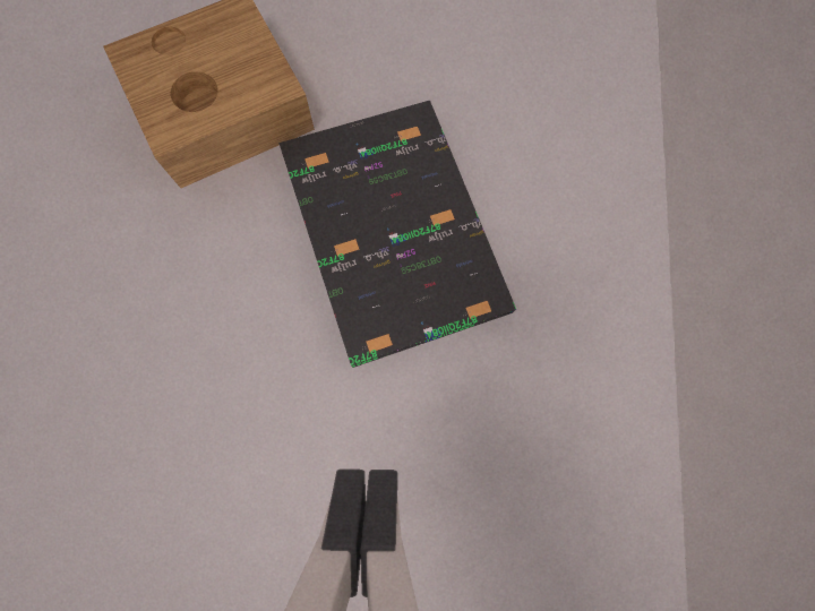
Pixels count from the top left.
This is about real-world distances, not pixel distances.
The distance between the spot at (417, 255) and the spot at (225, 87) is 8.2 in.
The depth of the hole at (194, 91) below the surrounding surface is 0.8 in.
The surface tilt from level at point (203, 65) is 0 degrees.
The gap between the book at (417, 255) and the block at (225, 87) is 0.3 in.
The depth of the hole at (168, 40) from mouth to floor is 0.2 in.
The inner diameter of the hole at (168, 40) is 1.1 in.
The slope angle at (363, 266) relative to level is 0 degrees.
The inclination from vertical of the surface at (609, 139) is 90 degrees.
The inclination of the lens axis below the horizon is 75 degrees.
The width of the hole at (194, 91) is 1.5 in.
